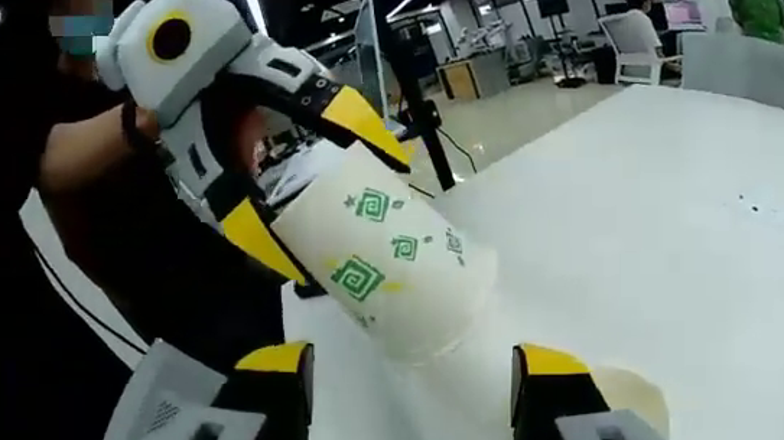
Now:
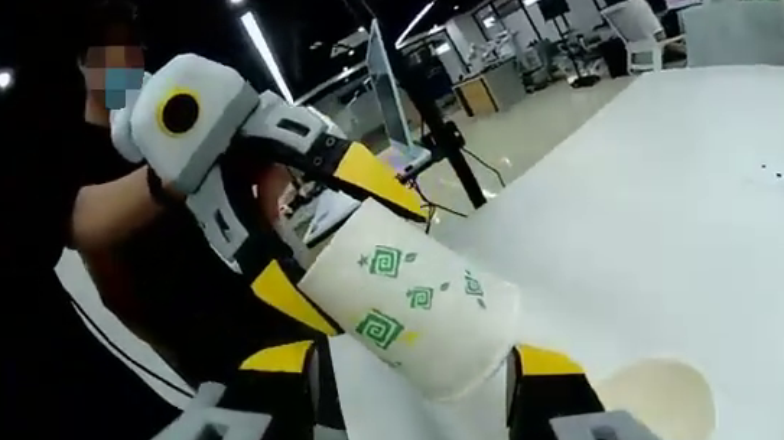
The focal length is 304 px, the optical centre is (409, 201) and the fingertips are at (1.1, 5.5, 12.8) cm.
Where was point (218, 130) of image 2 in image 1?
[206, 62]
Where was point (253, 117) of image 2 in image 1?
[243, 54]
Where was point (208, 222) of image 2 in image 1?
[181, 157]
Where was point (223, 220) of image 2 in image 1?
[197, 155]
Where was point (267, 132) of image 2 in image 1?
[257, 70]
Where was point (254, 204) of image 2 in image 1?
[231, 144]
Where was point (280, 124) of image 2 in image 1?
[271, 64]
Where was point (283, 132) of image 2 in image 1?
[273, 71]
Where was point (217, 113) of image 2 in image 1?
[208, 44]
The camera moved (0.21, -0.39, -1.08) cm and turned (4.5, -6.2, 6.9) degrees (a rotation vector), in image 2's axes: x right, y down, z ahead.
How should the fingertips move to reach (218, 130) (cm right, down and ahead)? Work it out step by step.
Match in image 1: (206, 62)
Lens distortion: too large to triangulate
Depth by eye: about 14.9 cm
Right of the camera: about -11.2 cm
Down from the camera: about -4.1 cm
From the fingertips = (right, down, depth) - fingertips = (-11.2, -4.1, 14.9) - (1.1, 5.5, 12.8) = (-12.3, -9.6, 2.1) cm
Between the fingers? no
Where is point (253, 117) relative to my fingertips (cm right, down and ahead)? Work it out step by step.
Match in image 1: (243, 54)
Lens distortion: too large to triangulate
Depth by eye: about 16.5 cm
Right of the camera: about -9.6 cm
Down from the camera: about -5.2 cm
From the fingertips = (right, down, depth) - fingertips = (-9.6, -5.2, 16.5) - (1.1, 5.5, 12.8) = (-10.7, -10.7, 3.7) cm
Between the fingers? no
